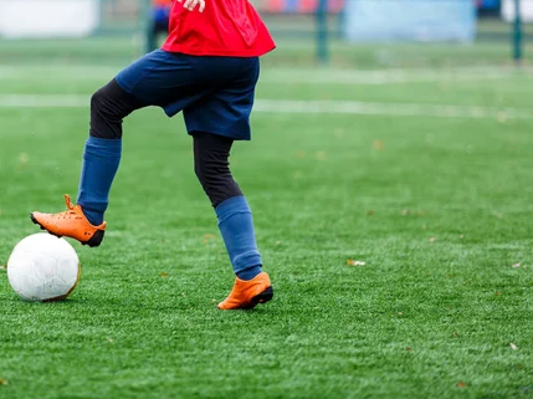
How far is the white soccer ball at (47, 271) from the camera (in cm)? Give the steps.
Edges: (6, 266), (80, 266)
Real size ~ 29.8 cm
Size in the image = 80 - 6 = 74 px
Focal length ~ 2330 px
Distance = focal length * real size / size in the image = 2330 * 29.8 / 74 = 938.3 cm
